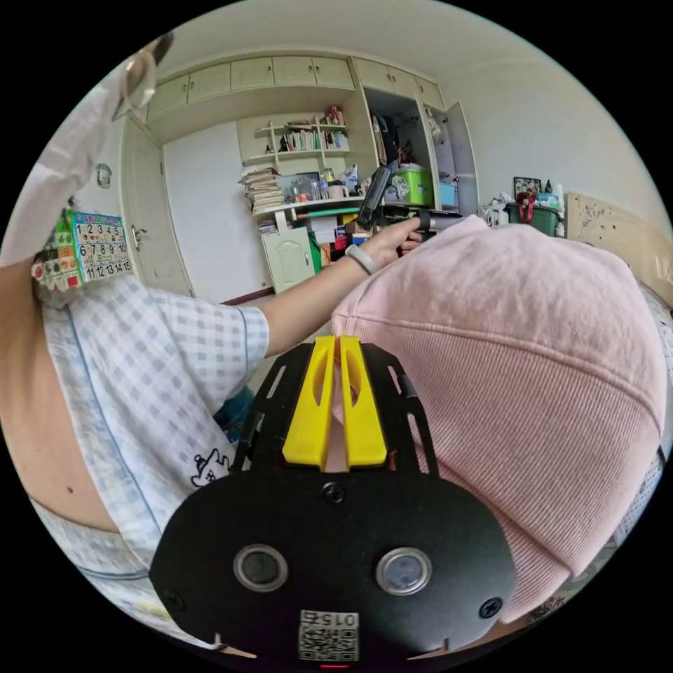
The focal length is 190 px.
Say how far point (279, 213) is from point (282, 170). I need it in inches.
32.6 in
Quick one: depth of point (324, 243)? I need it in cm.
220.5 cm
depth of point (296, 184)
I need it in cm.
178.3 cm
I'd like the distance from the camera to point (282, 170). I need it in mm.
1812 mm
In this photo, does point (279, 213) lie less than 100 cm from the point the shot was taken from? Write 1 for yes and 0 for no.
0
